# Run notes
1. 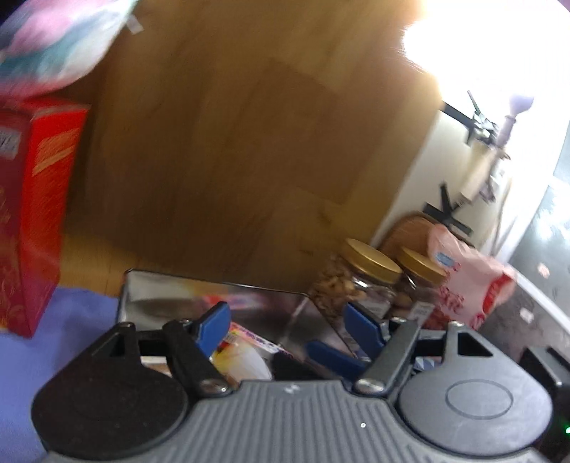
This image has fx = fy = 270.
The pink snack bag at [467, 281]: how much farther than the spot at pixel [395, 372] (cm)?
With the spot at pixel [395, 372] set to zero depth, the pink snack bag at [467, 281] sits at 32.5 cm.
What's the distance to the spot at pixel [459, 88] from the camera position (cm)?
The scene depth at the spot at pixel [459, 88] is 31.1 cm.
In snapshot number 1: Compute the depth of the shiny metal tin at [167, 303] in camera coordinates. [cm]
The distance from the camera to the shiny metal tin at [167, 303] is 22.3 cm.
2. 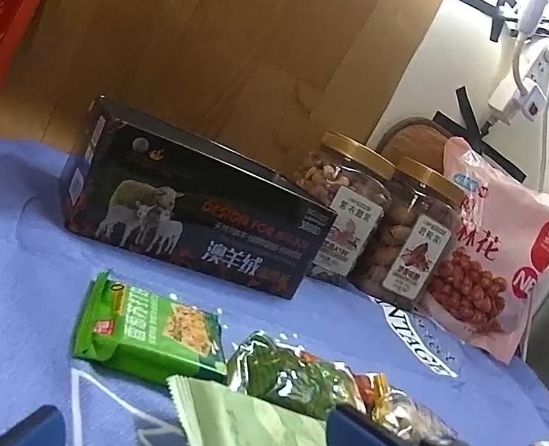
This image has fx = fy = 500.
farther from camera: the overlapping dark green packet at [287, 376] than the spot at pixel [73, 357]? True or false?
True
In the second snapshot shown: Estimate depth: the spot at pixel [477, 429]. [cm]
The range from the camera to the spot at pixel [477, 429] is 35.4 cm.
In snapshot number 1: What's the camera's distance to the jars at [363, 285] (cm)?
The jars at [363, 285] lie at roughly 31.6 cm from the camera.
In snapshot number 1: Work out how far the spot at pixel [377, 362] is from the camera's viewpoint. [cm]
The z-distance from the camera to the spot at pixel [377, 362] is 7.1 cm.
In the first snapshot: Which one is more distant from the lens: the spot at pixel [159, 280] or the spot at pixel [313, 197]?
Of the two, the spot at pixel [159, 280] and the spot at pixel [313, 197], the farther is the spot at pixel [313, 197].
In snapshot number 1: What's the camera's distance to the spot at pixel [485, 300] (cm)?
The spot at pixel [485, 300] sits 39.3 cm from the camera.
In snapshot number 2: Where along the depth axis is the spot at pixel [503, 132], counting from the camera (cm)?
The distance from the camera to the spot at pixel [503, 132] is 68.2 cm.
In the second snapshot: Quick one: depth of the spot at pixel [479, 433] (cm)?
The depth of the spot at pixel [479, 433] is 34.8 cm.
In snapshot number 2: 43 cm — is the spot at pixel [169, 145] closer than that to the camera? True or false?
True
